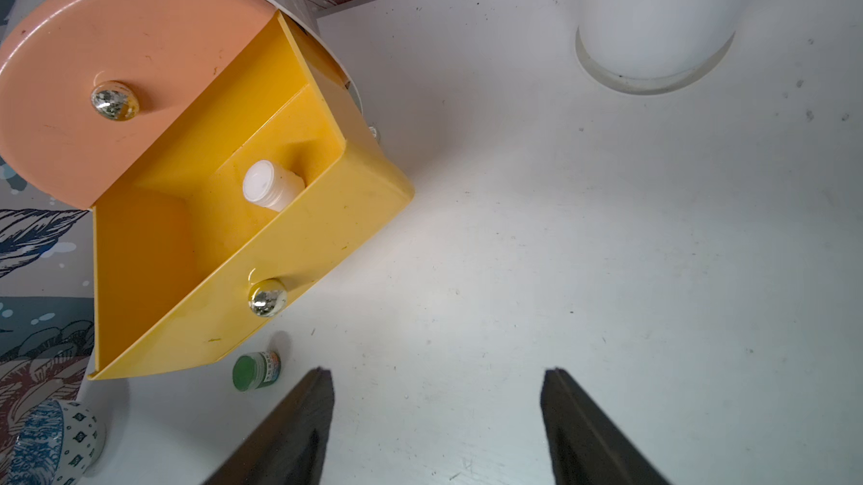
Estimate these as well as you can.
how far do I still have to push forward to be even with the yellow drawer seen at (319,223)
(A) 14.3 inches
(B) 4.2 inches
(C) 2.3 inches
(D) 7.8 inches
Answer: B
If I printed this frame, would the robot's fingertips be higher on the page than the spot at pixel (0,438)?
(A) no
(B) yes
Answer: B
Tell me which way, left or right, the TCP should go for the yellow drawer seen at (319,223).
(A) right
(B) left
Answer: B
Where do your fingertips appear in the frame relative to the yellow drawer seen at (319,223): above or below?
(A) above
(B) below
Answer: B
